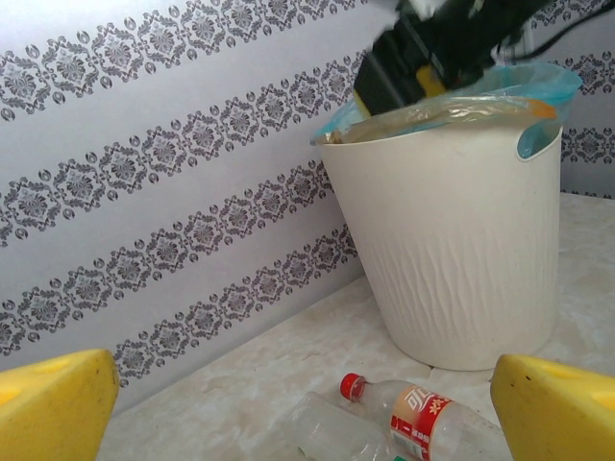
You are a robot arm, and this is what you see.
Checking: how far is the bin located at 461,250 from my camera right now?

In camera coordinates, the bin located at 461,250 has a depth of 36.4 cm.

Compared with the red-capped bottle located at 423,413, is the surface at 141,247 closer to the camera? Reply YES or NO.

NO

What's the z-distance of the surface at 127,163 from the camera?

As far as I can tell, the surface at 127,163 is 51.9 cm from the camera.

Can you estimate how far the red-capped bottle located at 423,413 is from the bin located at 461,250?

The distance separating the bin located at 461,250 and the red-capped bottle located at 423,413 is roughly 15.8 cm.

